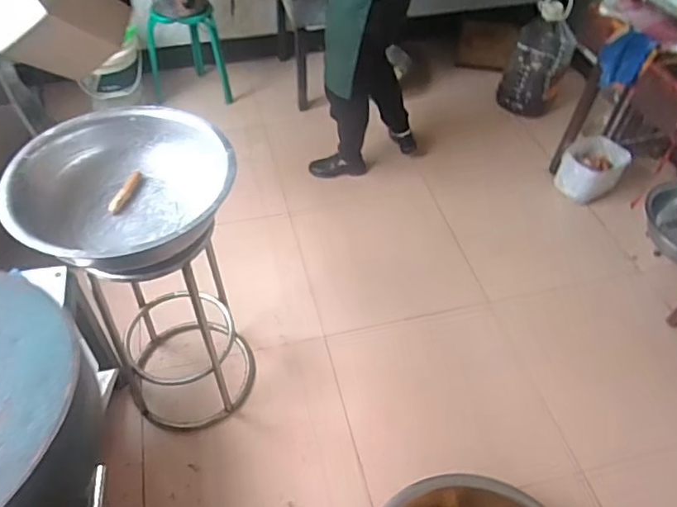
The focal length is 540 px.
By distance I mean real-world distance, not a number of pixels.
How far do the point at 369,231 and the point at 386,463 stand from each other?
0.973 metres

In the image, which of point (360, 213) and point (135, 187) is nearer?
point (135, 187)

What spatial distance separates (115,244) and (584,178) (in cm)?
194.4

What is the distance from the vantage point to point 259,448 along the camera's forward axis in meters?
1.503

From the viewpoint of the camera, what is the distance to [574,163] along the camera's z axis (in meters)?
2.308

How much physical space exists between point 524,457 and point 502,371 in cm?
27.3

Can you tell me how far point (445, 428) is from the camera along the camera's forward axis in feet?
5.158

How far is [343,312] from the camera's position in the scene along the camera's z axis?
1820mm

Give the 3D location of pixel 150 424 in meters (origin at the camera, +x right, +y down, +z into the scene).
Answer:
(-0.529, 0.481, 1.507)

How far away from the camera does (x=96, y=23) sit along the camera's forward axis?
141.4 cm

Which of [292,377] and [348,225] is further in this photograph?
[348,225]

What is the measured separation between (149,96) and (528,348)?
187.4 cm

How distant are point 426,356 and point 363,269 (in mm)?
470

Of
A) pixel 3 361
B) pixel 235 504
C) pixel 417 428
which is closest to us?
pixel 3 361

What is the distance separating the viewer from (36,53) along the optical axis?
55.91 inches

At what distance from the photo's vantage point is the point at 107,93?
2.303 meters

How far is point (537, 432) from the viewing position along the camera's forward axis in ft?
4.987

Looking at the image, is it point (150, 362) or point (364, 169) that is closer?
point (150, 362)

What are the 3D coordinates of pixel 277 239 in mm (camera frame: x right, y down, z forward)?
(-218, -51, 1925)

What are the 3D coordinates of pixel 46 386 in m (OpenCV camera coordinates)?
(-0.218, 0.100, 0.397)

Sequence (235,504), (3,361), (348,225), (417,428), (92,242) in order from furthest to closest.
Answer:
(348,225), (417,428), (235,504), (92,242), (3,361)

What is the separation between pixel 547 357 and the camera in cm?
174.4

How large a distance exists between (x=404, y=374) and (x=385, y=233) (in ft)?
2.266
